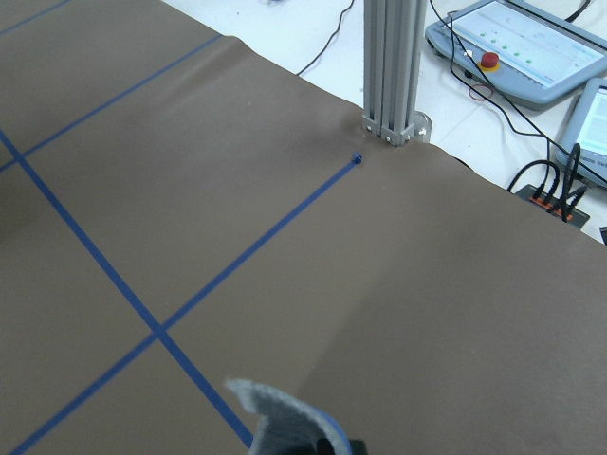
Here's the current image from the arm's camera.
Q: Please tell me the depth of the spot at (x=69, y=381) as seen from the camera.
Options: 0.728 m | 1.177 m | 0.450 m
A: 0.450 m
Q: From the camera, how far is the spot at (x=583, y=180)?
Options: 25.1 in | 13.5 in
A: 25.1 in
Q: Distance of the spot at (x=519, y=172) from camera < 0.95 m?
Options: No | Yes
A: Yes
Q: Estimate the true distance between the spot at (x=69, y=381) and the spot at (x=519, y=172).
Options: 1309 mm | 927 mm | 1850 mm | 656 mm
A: 656 mm
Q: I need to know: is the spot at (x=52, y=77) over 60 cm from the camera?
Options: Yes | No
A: Yes
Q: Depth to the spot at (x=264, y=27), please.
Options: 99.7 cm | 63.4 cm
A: 99.7 cm
